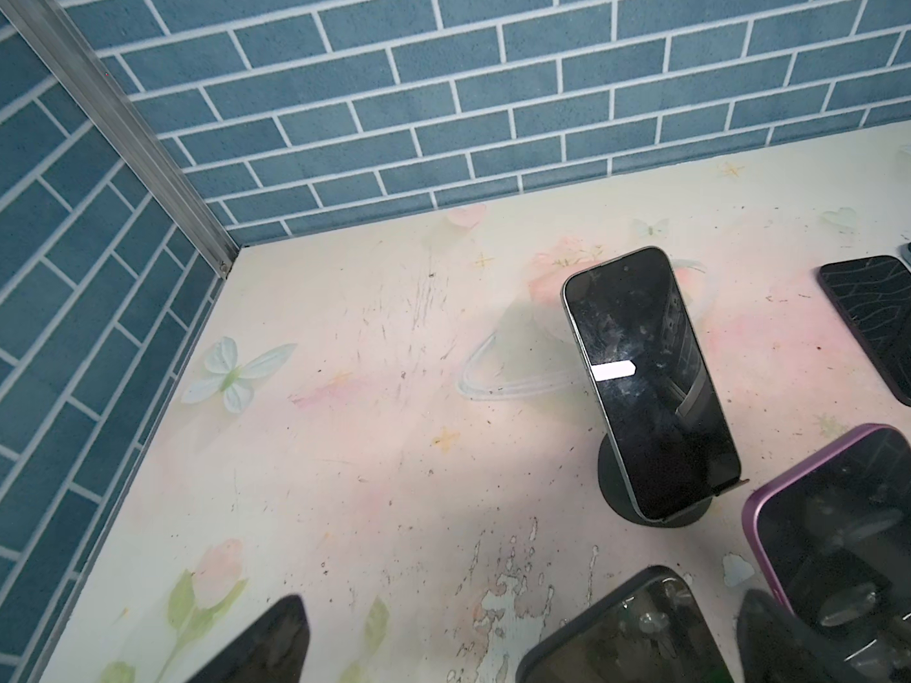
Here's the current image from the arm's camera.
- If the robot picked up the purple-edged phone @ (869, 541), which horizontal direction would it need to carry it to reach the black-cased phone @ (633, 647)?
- Left.
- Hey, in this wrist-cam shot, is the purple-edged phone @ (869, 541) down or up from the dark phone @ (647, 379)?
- Down.
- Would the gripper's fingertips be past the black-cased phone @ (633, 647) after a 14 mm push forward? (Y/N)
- N.
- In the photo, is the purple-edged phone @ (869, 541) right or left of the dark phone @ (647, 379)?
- Right.
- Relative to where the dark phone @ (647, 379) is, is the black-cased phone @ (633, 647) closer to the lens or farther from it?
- Closer.
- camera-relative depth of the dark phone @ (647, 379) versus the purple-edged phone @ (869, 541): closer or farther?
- Farther.
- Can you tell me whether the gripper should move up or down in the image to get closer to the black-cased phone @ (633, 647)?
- Down.
